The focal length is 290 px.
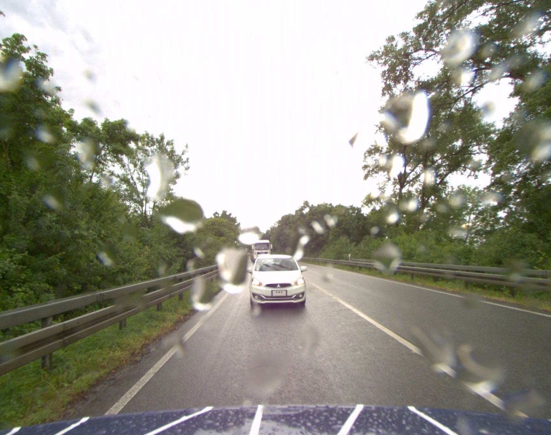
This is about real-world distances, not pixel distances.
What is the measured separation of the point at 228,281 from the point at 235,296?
509cm

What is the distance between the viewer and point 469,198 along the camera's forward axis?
40494mm

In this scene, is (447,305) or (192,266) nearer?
(447,305)

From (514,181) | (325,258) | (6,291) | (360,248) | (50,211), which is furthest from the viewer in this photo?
(325,258)

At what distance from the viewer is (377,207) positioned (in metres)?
44.6

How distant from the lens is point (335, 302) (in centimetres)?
932

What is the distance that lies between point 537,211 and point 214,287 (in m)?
13.1

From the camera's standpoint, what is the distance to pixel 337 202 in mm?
51838

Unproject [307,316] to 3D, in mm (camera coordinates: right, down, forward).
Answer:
(811, 2565, 7296)

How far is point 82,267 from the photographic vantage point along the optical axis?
23.2 ft

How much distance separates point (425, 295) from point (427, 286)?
7.10 feet

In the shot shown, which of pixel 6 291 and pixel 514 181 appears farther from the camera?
pixel 514 181

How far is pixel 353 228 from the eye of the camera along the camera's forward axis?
39597 mm

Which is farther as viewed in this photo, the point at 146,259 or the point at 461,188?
the point at 461,188

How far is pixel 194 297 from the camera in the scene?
987 centimetres

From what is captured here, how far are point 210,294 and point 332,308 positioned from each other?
198 inches

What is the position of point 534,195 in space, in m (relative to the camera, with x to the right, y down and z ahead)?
(9.30, -0.70, 11.21)

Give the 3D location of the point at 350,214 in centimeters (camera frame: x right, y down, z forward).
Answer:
(994, -20, 3987)

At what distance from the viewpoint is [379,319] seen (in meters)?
6.79

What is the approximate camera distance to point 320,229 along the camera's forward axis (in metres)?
49.3

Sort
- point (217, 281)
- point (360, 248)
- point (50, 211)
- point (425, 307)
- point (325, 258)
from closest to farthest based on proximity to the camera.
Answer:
point (50, 211)
point (425, 307)
point (217, 281)
point (360, 248)
point (325, 258)

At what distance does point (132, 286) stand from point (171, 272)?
322cm

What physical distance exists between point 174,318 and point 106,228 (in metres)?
4.63
